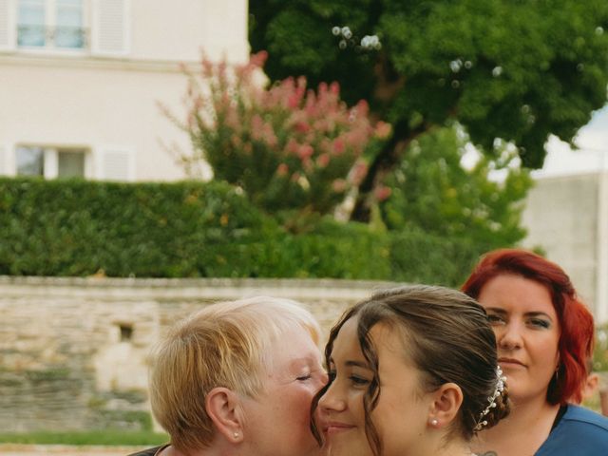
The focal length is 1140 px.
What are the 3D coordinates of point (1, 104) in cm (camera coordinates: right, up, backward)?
(-470, 192, -1762)

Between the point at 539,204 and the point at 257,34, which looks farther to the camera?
the point at 539,204

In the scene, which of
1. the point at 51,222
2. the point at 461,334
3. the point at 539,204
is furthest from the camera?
the point at 539,204

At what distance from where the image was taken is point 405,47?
21.2m

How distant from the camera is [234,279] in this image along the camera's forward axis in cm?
1469

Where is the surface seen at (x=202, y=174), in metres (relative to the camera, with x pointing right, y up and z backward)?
(-1.56, 0.83, -17.50)

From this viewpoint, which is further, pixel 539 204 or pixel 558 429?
pixel 539 204

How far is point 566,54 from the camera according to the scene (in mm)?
21375

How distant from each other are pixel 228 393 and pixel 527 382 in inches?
43.7

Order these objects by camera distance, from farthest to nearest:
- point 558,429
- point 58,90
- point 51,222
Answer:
point 58,90
point 51,222
point 558,429

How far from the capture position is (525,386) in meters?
3.51

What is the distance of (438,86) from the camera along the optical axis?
22.2 metres

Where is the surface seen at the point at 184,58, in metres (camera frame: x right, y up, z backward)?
(-1.88, 2.67, -17.91)

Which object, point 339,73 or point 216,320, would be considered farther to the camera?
point 339,73

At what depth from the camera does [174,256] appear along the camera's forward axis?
49.1 ft

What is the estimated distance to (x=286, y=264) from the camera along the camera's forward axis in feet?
49.5

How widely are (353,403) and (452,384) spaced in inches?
8.7

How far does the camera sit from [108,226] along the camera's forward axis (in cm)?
1464

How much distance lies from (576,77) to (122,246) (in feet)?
36.1

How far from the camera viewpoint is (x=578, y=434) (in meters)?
3.44

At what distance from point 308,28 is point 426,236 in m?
4.59

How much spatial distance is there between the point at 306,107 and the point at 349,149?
0.83m

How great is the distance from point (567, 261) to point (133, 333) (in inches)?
1066
